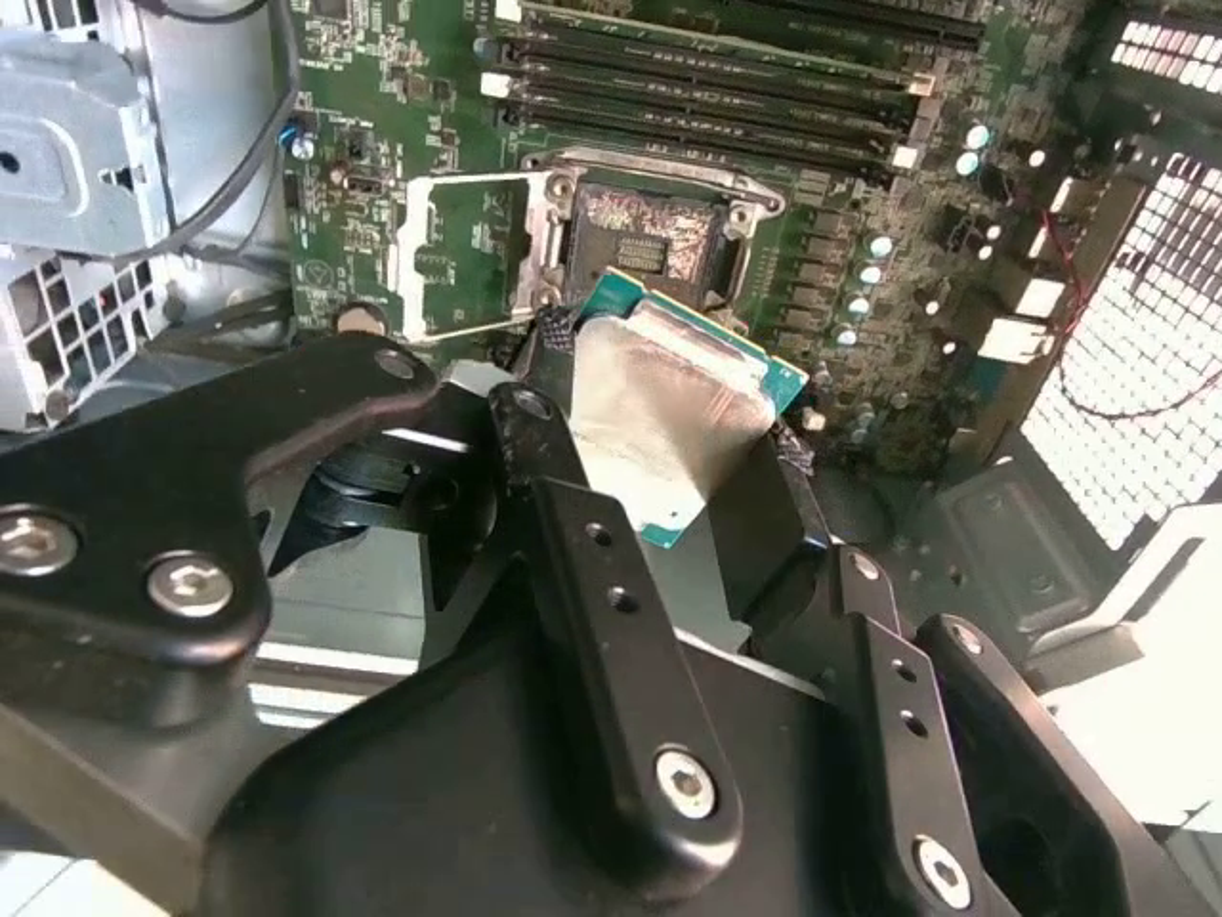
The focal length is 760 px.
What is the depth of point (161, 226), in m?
0.228
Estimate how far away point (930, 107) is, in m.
0.268
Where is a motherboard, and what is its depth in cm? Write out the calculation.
Position in the image: (804, 167)
Edge pixels: (293, 236), (1005, 236)
Size in pixels = 1005 - 293 = 712 px
Physical size ≈ 28.1 cm
Depth = focal length × physical size / size in pixels = 760 × 28.1 / 712 = 30.0 cm
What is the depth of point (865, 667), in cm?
9.0
